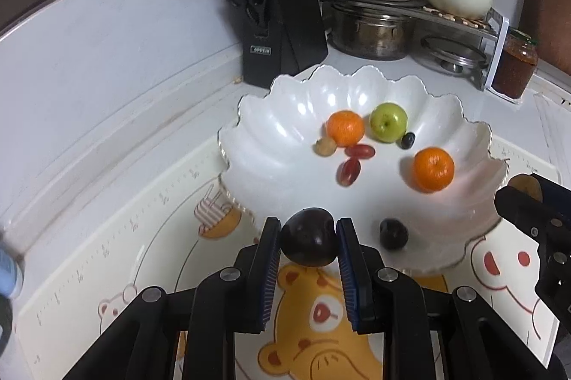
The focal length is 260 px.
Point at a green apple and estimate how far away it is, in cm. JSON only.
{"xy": [388, 117], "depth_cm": 29.7}
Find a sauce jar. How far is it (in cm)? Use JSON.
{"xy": [517, 65], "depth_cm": 38.5}
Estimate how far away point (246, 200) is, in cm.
20.8
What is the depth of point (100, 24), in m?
0.225
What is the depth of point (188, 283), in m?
0.203
